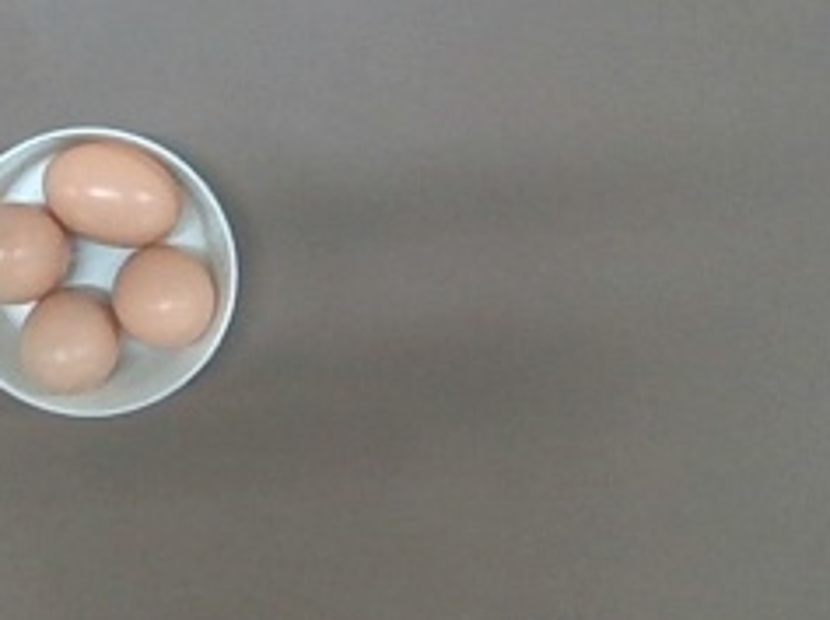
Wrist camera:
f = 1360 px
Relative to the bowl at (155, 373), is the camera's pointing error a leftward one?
no
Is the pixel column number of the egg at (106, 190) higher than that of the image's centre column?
no
